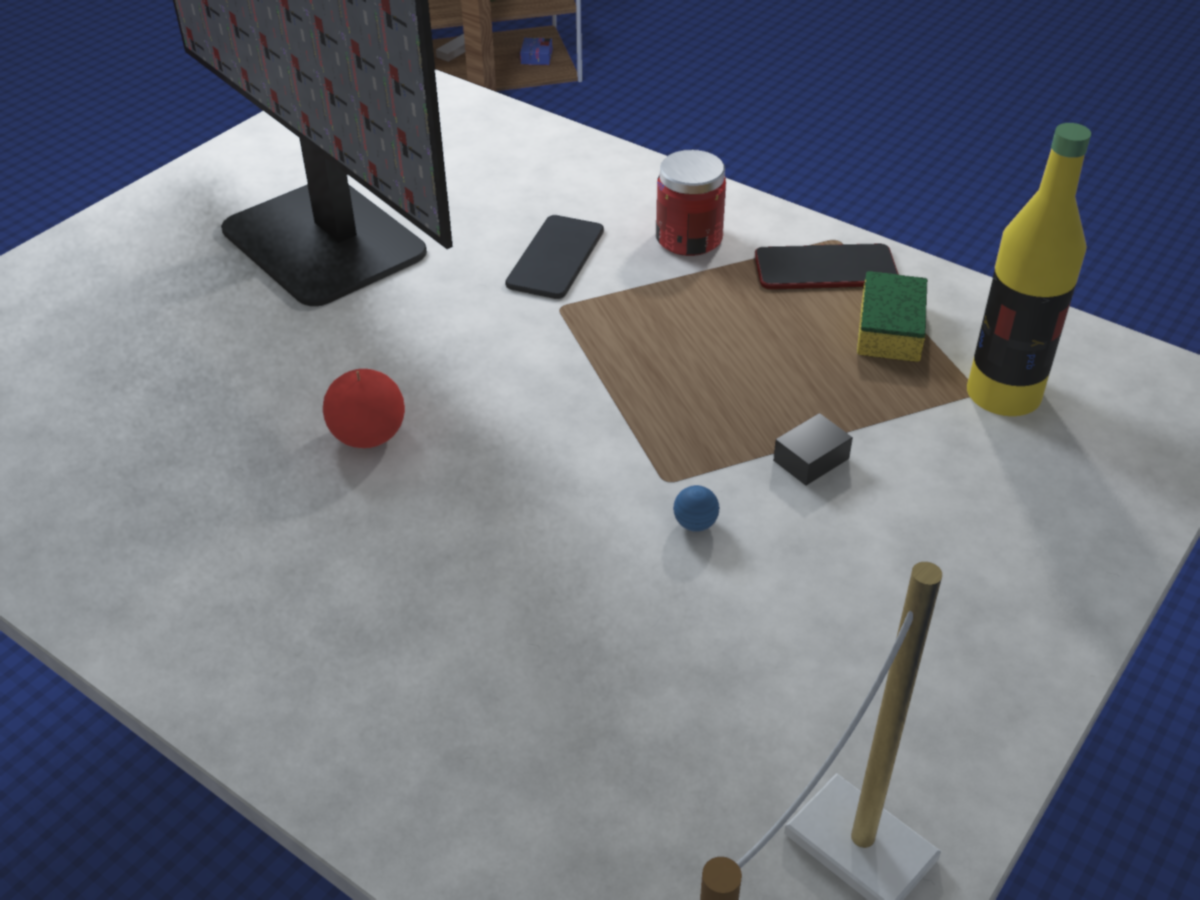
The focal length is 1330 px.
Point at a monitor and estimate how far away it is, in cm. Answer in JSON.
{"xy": [340, 120], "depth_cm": 138.1}
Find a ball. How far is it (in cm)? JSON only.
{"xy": [696, 508], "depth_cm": 120.4}
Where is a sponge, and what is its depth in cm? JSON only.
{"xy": [893, 316], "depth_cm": 140.2}
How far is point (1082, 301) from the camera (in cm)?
261.4
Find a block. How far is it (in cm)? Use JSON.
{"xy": [812, 449], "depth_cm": 126.9}
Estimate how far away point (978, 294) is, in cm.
149.3
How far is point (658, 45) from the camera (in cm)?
341.0
